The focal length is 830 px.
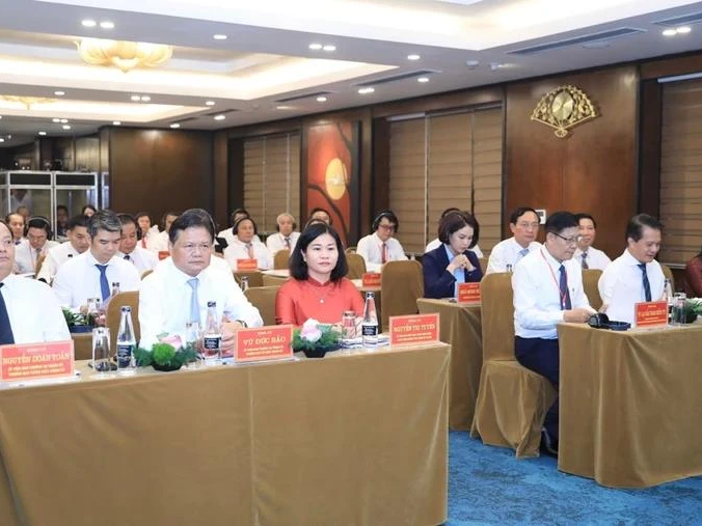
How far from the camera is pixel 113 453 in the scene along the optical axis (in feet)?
8.81

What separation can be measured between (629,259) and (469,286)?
0.99m

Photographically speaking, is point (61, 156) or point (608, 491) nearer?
point (608, 491)

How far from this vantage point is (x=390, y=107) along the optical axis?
10.3 m

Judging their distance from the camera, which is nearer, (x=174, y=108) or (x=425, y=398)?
(x=425, y=398)

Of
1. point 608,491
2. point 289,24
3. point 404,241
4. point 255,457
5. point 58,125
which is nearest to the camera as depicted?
point 255,457

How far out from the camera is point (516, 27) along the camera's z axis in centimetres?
688

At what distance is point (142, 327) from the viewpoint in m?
3.42

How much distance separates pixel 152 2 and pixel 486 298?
2949mm

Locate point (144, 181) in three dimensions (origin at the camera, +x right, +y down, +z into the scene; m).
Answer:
(-3.39, -1.35, 13.70)

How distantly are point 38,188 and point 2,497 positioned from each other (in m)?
12.5

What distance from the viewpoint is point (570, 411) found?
13.6 feet

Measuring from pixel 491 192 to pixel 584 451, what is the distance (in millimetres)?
5562

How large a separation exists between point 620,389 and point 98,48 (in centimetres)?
544

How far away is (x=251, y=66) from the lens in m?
9.46

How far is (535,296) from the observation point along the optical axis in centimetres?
454

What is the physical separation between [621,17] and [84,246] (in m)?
4.12

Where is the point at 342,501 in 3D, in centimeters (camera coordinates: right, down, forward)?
(-3, 90, 315)

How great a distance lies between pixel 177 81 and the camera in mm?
9884

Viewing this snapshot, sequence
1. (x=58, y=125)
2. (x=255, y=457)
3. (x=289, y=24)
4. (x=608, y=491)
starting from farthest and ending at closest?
(x=58, y=125) → (x=289, y=24) → (x=608, y=491) → (x=255, y=457)

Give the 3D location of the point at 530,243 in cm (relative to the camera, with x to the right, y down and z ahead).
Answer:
(135, -15, 632)

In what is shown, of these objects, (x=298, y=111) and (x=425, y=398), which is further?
(x=298, y=111)

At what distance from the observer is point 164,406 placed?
2769 millimetres
